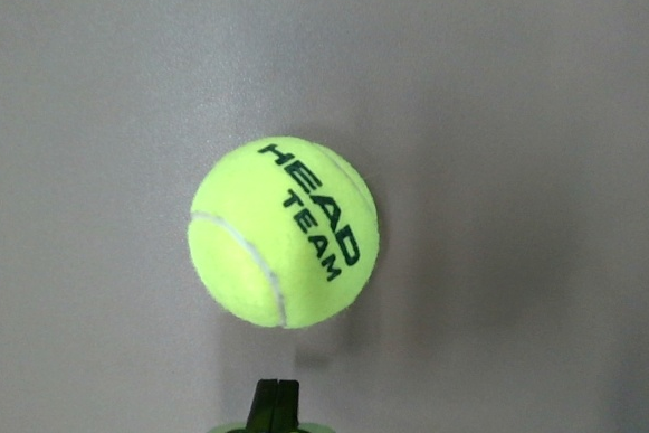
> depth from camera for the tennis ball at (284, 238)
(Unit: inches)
4.4 inches.
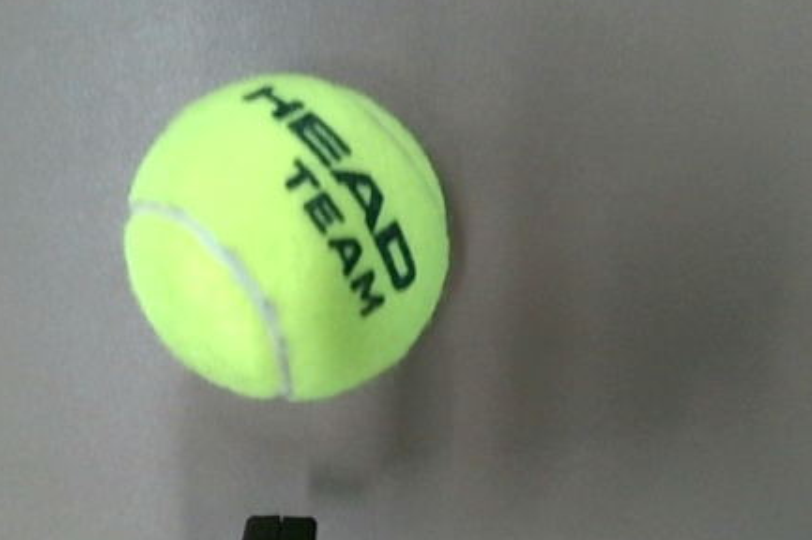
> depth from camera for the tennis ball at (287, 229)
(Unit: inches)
4.6 inches.
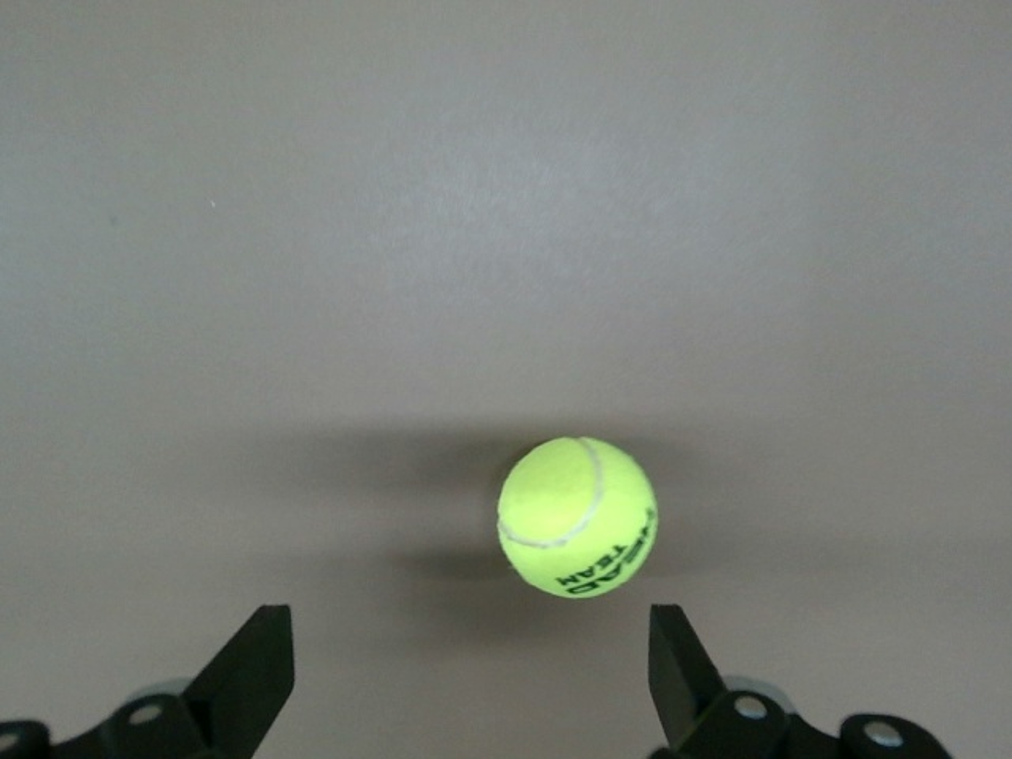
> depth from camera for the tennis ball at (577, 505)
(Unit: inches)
7.1 inches.
